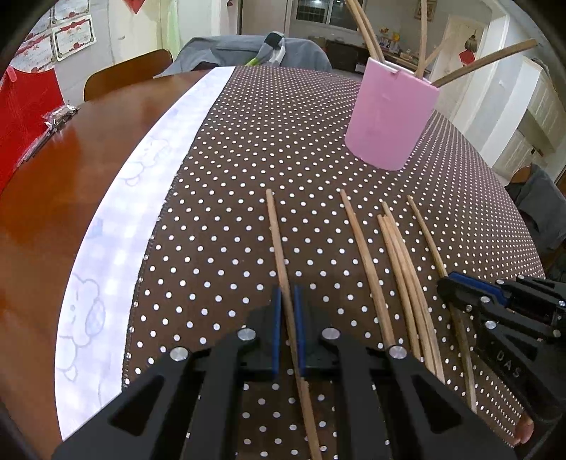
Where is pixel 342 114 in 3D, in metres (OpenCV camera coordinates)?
(0.084, -0.176, 0.272)

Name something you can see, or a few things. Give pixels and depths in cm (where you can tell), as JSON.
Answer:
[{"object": "chair", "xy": [124, 78]}, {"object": "brown polka-dot tablecloth", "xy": [248, 170], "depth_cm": 18.2}, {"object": "white patterned strip", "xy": [142, 198], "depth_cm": 15.5}]

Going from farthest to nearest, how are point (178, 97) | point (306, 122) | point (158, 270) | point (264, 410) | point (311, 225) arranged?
point (178, 97), point (306, 122), point (311, 225), point (158, 270), point (264, 410)

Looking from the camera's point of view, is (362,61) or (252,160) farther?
(362,61)

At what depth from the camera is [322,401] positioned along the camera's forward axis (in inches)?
3.65

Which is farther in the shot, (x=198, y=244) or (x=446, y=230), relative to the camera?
(x=446, y=230)

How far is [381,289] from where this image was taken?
0.437 ft

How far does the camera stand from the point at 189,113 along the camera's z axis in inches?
9.60

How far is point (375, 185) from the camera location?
19.1 centimetres

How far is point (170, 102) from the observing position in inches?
10.72

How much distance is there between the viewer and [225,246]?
140 millimetres

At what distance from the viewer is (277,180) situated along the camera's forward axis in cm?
17.8

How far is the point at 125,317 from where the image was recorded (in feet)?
0.34

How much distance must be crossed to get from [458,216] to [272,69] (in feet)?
1.57

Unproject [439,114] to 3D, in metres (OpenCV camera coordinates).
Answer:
(0.446, -0.351, 0.431)

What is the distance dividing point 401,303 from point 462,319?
6.5 centimetres

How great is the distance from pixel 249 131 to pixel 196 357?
0.725 feet

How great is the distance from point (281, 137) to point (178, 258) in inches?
6.34
